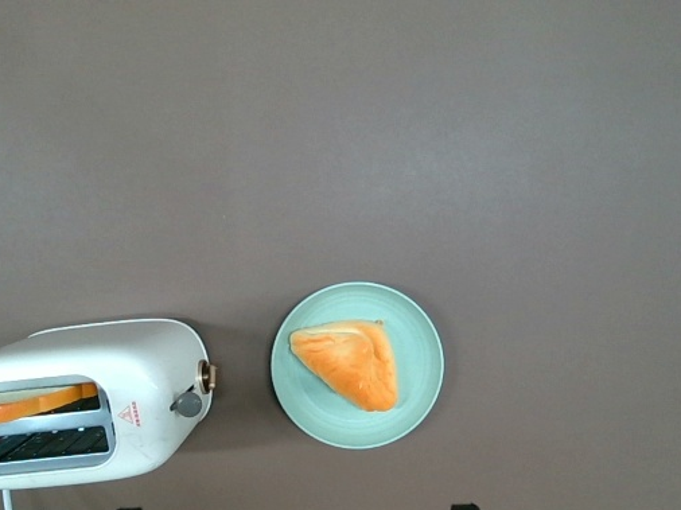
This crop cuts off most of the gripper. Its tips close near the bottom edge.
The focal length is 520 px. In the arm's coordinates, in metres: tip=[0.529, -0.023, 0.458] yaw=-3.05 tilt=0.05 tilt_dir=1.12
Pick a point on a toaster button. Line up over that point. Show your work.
Toaster button: at (186, 401)
Where the gripper would land: (339, 302)
Offset right in the image ~ -0.140 m
Offset up in the image ~ -0.072 m
Image right, in the arm's axes = (cos(yaw), sin(yaw)) = (cos(-3.05), sin(-3.05)) = (-0.996, -0.091)
Image up, in the arm's axes = (-sin(yaw), cos(yaw)) = (0.091, -0.996)
Move = offset right * image right + offset up * image up = -0.140 * (-0.996, -0.091) + (-0.072) * (0.091, -0.996) = (0.133, 0.084) m
Goal = tip + move = (0.529, -0.023) + (0.133, 0.084) = (0.662, 0.061) m
Length of the move = sqrt(0.133**2 + 0.084**2) = 0.157 m
Lined up to begin with (within 0.02 m)? 0.157 >= 0.02, so no
